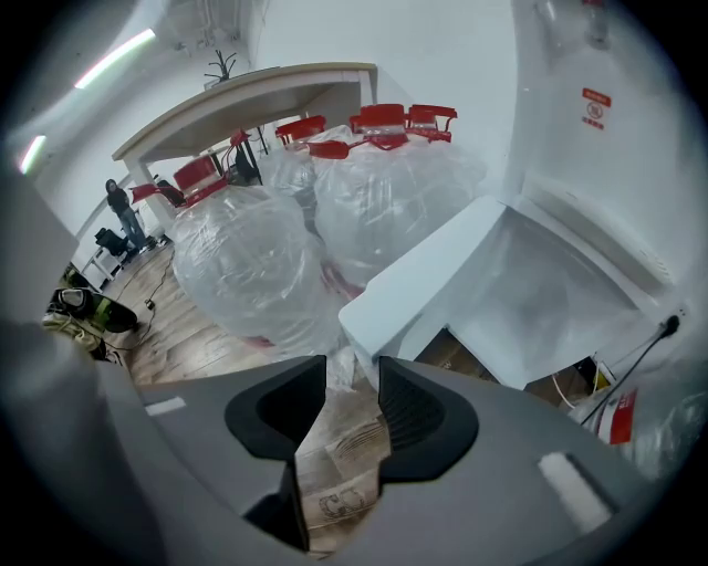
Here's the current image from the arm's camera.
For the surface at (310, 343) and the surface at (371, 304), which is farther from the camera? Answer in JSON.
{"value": "surface at (310, 343)"}
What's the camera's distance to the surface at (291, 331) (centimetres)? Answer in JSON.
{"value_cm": 30.6}
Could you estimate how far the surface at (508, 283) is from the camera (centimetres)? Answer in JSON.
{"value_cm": 22.4}
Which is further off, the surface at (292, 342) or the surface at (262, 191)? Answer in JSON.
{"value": "surface at (292, 342)"}
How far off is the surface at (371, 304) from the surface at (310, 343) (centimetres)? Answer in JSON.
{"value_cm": 31.7}
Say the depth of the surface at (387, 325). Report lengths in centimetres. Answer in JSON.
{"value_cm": 10.4}
